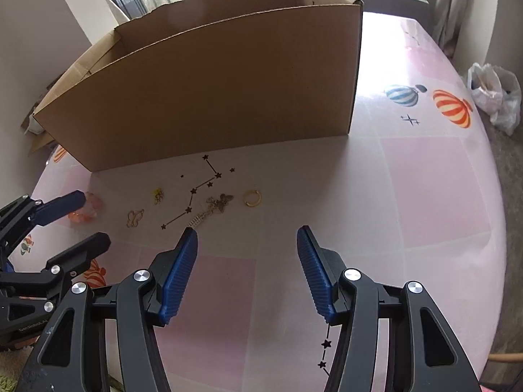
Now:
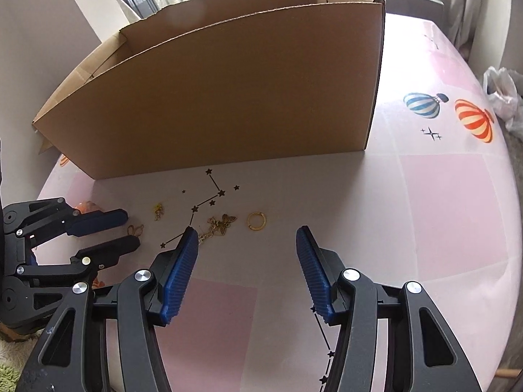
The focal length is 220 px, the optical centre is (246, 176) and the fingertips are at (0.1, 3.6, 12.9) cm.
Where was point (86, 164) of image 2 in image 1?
[84, 157]
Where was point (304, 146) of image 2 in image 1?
[293, 131]
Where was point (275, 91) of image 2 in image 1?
[265, 81]
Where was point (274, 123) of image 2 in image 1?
[265, 110]
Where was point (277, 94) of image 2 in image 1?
[267, 84]
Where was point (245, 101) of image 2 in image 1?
[238, 90]
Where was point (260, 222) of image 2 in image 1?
[255, 199]
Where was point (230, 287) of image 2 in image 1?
[230, 259]
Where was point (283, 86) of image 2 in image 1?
[271, 77]
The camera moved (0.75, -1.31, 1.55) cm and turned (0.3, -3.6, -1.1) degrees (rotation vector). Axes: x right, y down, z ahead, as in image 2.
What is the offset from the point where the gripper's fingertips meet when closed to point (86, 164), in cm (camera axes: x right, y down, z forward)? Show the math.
In image 1: (84, 157)
Lens distortion: significant, but it mostly cancels in the depth
Without the rotation = (84, 157) rotated by (-0.3, 3.6, 1.1) degrees = (105, 156)
Disparity in x = 105 - 86 = 19 px
Pixels from centre = 105 - 246 = -141 px
Depth = (focal length * move right - pixels from centre * move ahead) / disparity = (220 * 0.75 - (-141) * 1.55) / 19 = (165 - (-218.55)) / 19 = 383.55 / 19 = 20.2 cm
Right of the camera: about -18.3 cm
Down from the camera: about -1.3 cm
Offset = (right, down, depth) - fingertips = (-18.3, -1.3, 20.2) - (0.1, 3.6, 12.9) = (-18.4, -4.9, 7.3) cm
Between the fingers? no
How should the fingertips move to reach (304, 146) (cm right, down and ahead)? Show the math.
In image 1: (293, 131)
Lens distortion: too large to triangulate
Depth by eye: about 15.5 cm
Right of the camera = (x - centre x) * depth / focal length = (304 - 246) * 15.5 / 220 = 4.1 cm
Down from the camera = (y - centre y) * depth / focal length = (146 - 176) * 15.5 / 220 = -2.1 cm
Offset = (right, down, depth) - fingertips = (4.1, -2.1, 15.5) - (0.1, 3.6, 12.9) = (4.0, -5.7, 2.6) cm
Between the fingers? no
